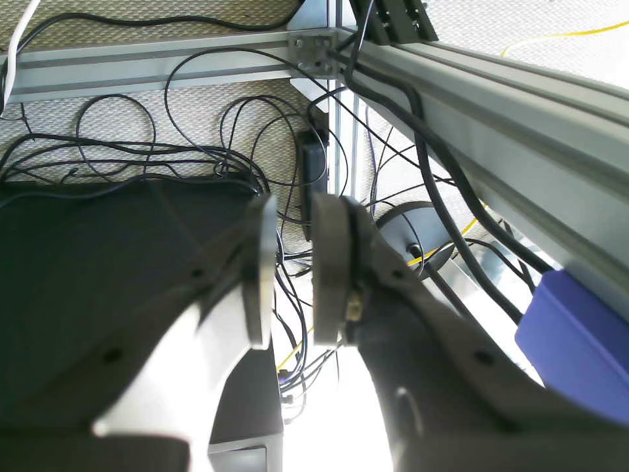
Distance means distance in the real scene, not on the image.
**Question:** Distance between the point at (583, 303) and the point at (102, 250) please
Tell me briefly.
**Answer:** 0.489 metres or so.

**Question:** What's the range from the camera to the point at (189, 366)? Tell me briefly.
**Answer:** About 0.072 metres.

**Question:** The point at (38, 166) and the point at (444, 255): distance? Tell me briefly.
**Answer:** Best guess: 0.864 metres.

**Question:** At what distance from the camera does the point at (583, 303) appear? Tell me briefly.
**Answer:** About 0.153 metres.

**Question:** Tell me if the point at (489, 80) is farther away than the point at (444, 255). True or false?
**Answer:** false

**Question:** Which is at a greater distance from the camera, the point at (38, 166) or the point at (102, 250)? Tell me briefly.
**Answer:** Looks like the point at (38, 166).

